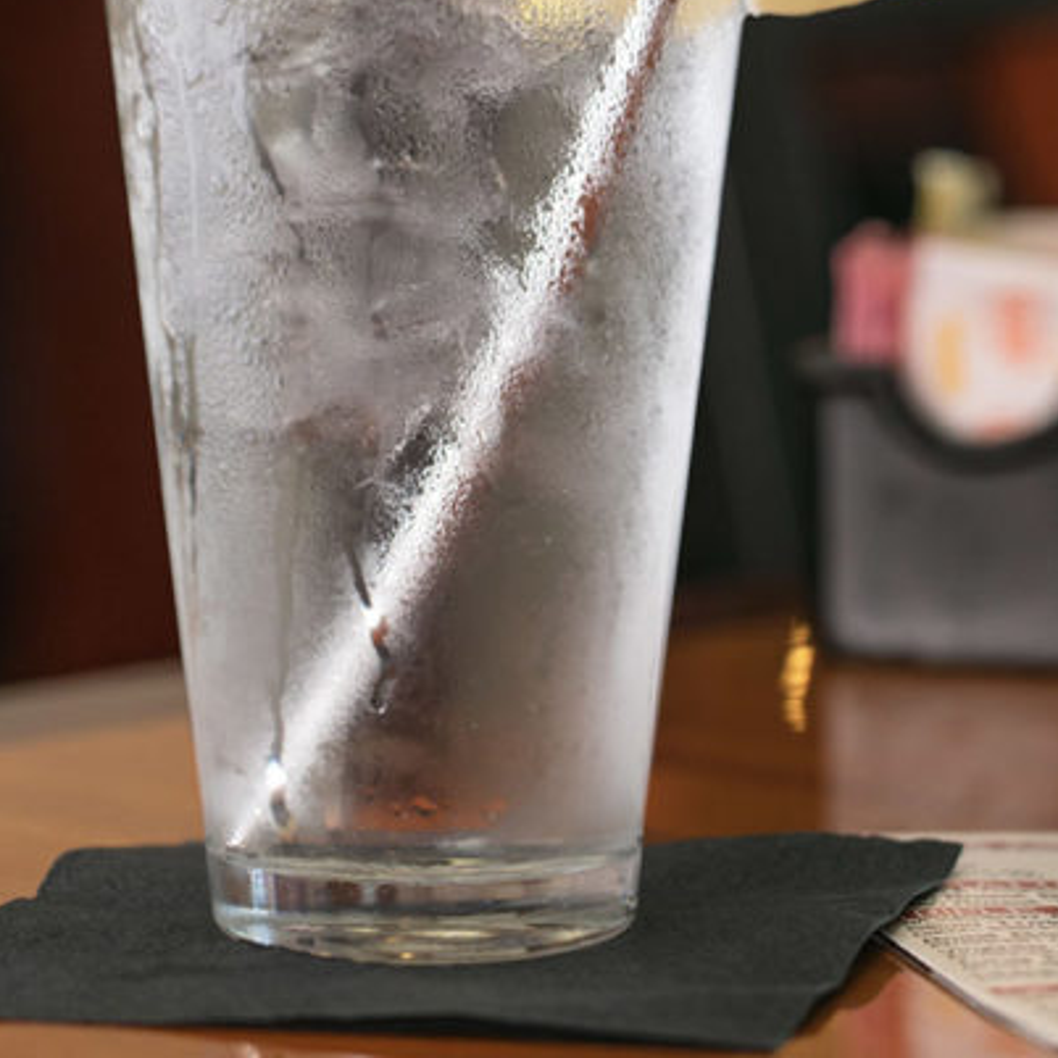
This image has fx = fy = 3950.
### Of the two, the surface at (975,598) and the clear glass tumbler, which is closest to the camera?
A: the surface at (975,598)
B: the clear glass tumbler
B: the clear glass tumbler

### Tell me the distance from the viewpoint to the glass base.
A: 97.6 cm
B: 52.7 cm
B: 52.7 cm

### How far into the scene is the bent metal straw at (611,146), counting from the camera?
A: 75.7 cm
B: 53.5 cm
B: 53.5 cm

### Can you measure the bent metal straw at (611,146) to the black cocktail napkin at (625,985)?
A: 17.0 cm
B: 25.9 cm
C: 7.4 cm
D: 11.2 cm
D: 11.2 cm

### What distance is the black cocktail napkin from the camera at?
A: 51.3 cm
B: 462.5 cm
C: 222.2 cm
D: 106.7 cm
A: 51.3 cm

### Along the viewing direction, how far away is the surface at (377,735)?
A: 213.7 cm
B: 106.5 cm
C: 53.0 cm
C: 53.0 cm

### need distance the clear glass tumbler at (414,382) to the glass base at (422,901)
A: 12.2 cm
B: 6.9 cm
B: 6.9 cm

